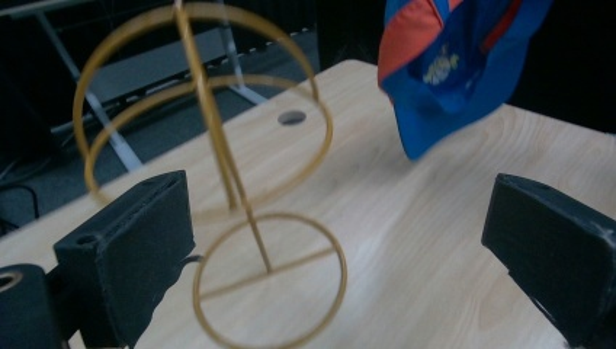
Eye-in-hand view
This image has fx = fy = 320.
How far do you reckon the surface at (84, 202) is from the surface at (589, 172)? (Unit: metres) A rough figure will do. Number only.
0.67
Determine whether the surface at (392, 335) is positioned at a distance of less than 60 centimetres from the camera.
yes
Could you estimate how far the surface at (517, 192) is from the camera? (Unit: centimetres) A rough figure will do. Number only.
8
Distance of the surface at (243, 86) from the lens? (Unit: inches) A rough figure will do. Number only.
76
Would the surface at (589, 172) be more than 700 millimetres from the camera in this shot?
no
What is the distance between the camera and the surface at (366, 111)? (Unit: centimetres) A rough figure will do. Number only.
54
